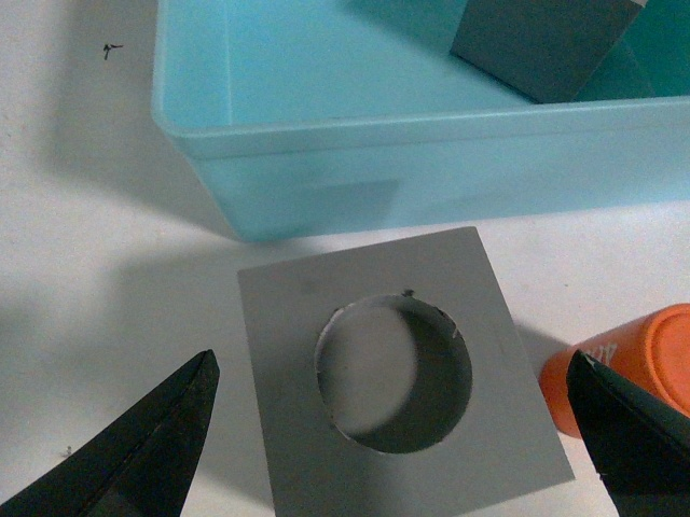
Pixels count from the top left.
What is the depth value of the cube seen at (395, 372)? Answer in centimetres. ~14.6 centimetres
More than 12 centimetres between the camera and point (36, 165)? yes
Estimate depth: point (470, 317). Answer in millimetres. ~143 millimetres
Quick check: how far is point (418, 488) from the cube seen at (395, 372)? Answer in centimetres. ~3.7 centimetres
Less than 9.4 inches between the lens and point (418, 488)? yes
